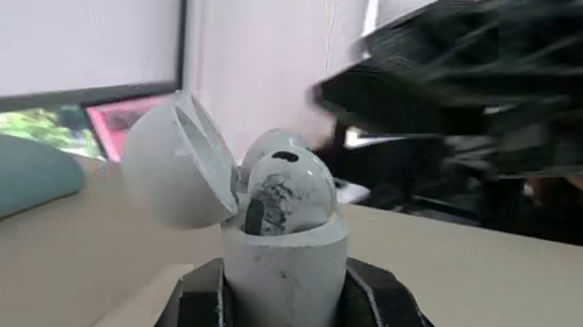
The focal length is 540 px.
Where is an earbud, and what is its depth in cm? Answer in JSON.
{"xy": [289, 194], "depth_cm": 8.0}
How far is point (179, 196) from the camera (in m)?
0.08
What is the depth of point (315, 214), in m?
0.08
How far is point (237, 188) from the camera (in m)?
0.09
